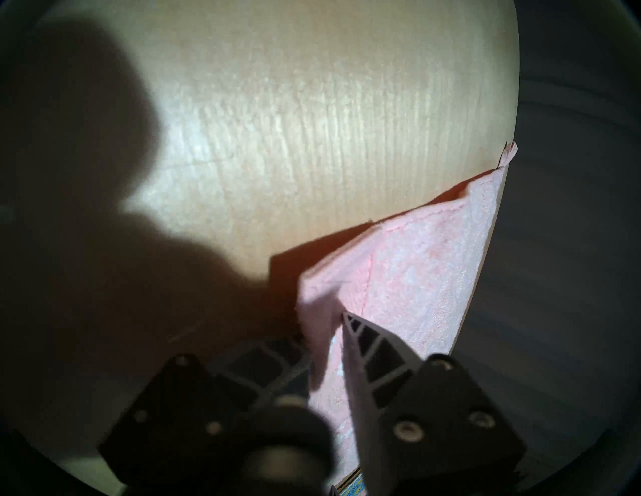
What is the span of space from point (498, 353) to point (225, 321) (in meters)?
1.233

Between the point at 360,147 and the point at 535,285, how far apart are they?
1.035 metres

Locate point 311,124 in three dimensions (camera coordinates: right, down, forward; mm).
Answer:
(-2, -38, 73)

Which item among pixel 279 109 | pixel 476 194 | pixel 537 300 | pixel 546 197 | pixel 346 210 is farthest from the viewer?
pixel 537 300

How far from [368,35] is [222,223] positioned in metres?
0.082

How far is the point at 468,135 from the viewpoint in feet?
0.548

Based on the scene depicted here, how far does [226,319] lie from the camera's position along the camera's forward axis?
2.99 inches

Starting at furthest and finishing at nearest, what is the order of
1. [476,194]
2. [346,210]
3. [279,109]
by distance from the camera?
[476,194], [346,210], [279,109]

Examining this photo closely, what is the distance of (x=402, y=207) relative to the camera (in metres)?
0.129

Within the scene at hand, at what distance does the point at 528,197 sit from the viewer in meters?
0.714

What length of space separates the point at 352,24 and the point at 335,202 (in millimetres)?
61

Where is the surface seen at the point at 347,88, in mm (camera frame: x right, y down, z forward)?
(11, -54, 78)

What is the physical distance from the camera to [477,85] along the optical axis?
0.154 meters

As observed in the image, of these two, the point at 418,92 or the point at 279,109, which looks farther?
the point at 418,92

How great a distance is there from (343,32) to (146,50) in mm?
60

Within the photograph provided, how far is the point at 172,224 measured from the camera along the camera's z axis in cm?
5.6

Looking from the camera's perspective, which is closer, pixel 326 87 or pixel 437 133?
pixel 326 87

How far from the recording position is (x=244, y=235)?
71mm

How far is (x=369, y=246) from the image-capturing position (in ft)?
0.371

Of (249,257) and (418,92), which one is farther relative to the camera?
(418,92)

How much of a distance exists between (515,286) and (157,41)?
111.4 cm

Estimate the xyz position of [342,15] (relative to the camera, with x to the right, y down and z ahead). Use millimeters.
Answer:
(8, -74, 66)

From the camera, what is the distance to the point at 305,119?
71mm
